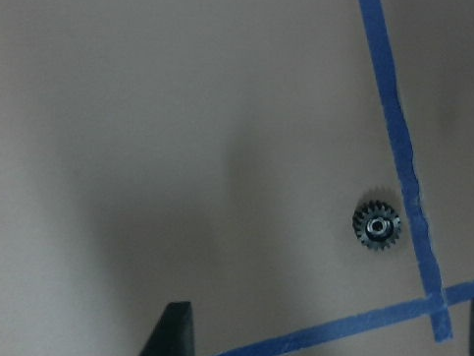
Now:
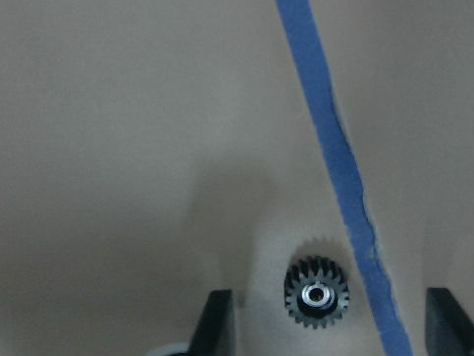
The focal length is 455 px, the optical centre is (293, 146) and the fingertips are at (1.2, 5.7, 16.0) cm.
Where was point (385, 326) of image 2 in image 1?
[422, 257]
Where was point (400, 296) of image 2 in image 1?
[435, 235]
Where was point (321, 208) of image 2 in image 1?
[382, 166]
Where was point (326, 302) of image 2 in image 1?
[384, 231]
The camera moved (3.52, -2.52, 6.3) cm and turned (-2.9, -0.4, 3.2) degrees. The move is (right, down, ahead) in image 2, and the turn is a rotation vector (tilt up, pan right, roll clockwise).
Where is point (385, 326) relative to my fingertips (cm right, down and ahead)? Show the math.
Same point in image 1: (422, 257)
Lens distortion: small
Without the rotation = (422, 257) rotated by (2.9, 0.4, -3.2) degrees = (429, 226)
Parallax in y = 226 − 326 = -100 px
Pixels from centre = 226 − 146 = 80 px
Depth = (focal length × move down − pixels from centre × move ahead) ÷ parallax = (455 × (-2.52) − 80 × 6.3) ÷ (-100) = (-1146.6 − 504) ÷ (-100) = -1650.6 ÷ (-100) = 16.5 cm
Right of the camera = (x − centre x) × depth ÷ focal length = (385 − 293) × 16.5 ÷ 455 = 3.3 cm
Down from the camera = (y − centre y) × depth ÷ focal length = (326 − 146) × 16.5 ÷ 455 = 6.5 cm
Offset = (right, down, depth) − fingertips = (3.3, 6.5, 16.5) − (1.2, 5.7, 16.0) = (2.1, 0.8, 0.5) cm
Would the fingertips close on that exact spot? maybe
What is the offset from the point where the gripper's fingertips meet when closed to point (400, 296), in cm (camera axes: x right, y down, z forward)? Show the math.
Same point in image 1: (435, 235)
Lens distortion: small
Without the rotation = (435, 235) rotated by (2.9, 0.4, -3.2) degrees = (441, 203)
Parallax in y = 203 − 296 = -93 px
Pixels from centre = 203 − 146 = 57 px
Depth = (focal length × move down − pixels from centre × move ahead) ÷ parallax = (455 × (-2.52) − 57 × 6.3) ÷ (-93) = (-1146.6 − 359.1) ÷ (-93) = -1505.7 ÷ (-93) = 16.2 cm
Right of the camera = (x − centre x) × depth ÷ focal length = (400 − 293) × 16.2 ÷ 455 = 3.8 cm
Down from the camera = (y − centre y) × depth ÷ focal length = (296 − 146) × 16.2 ÷ 455 = 5.3 cm
Offset = (right, down, depth) − fingertips = (3.8, 5.3, 16.2) − (1.2, 5.7, 16.0) = (2.6, -0.4, 0.2) cm
Would the fingertips close on that exact spot? maybe
